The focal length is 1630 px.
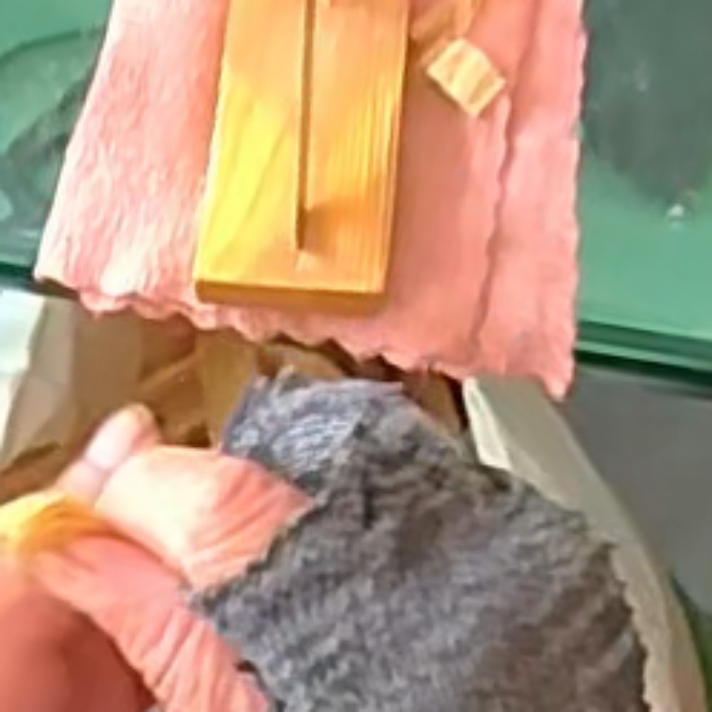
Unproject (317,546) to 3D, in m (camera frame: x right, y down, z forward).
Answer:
(-0.006, 0.029, 0.250)

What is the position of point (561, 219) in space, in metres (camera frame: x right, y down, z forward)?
(0.051, -0.034, 0.408)

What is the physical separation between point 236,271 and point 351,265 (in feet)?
0.090

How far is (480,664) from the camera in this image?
0.245 m

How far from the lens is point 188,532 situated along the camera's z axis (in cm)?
25.6

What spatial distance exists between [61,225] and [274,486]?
173 mm

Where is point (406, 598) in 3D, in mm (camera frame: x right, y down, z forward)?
(7, 36, 248)

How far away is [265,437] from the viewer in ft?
0.893

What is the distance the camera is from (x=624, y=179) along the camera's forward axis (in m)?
0.725

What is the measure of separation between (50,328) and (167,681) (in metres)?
0.353

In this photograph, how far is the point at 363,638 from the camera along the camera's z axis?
0.807 ft

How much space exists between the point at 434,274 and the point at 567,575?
0.487 feet

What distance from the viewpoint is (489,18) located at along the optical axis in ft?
1.384

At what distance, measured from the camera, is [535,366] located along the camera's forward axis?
40.8cm

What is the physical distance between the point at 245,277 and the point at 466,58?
83 mm

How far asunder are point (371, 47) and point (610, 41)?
36.2 centimetres

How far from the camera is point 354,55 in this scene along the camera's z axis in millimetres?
408

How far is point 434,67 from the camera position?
412mm
